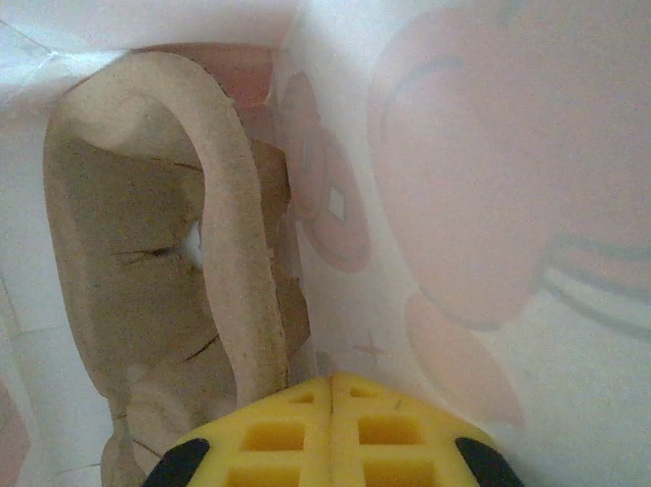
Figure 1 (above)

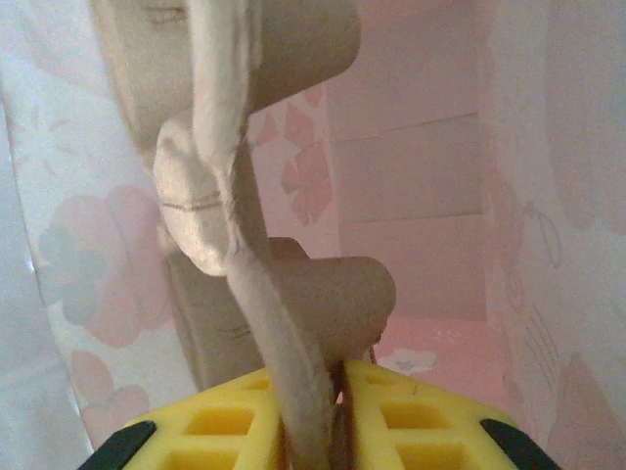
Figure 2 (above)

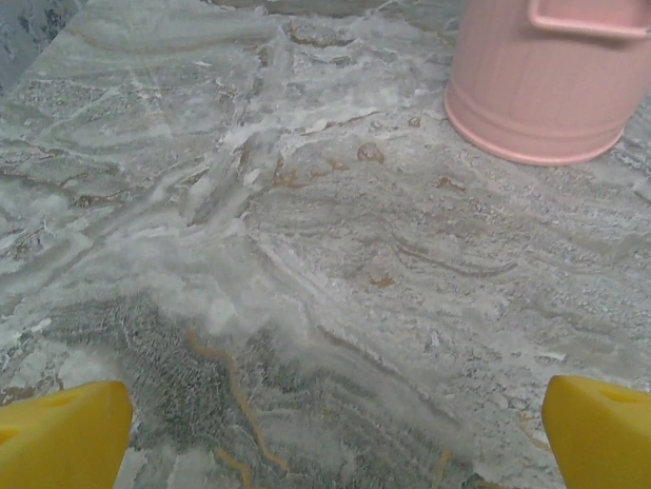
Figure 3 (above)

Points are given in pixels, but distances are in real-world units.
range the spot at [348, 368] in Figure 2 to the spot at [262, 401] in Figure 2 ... 2.3 cm
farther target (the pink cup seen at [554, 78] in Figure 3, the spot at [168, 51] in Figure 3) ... the spot at [168, 51] in Figure 3
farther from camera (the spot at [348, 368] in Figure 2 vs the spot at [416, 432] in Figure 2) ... the spot at [348, 368] in Figure 2
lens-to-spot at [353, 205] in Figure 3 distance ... 19.2 cm
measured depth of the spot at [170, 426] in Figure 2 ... 6.3 cm
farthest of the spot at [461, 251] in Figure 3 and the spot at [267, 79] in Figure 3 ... the spot at [267, 79] in Figure 3
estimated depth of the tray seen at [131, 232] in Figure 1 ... 15.8 cm
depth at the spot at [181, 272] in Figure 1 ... 17.0 cm
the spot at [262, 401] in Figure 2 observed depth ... 7.0 cm
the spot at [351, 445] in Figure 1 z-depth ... 6.2 cm
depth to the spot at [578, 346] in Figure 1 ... 4.9 cm
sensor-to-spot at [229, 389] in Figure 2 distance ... 7.6 cm
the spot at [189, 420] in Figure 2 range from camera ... 6.6 cm
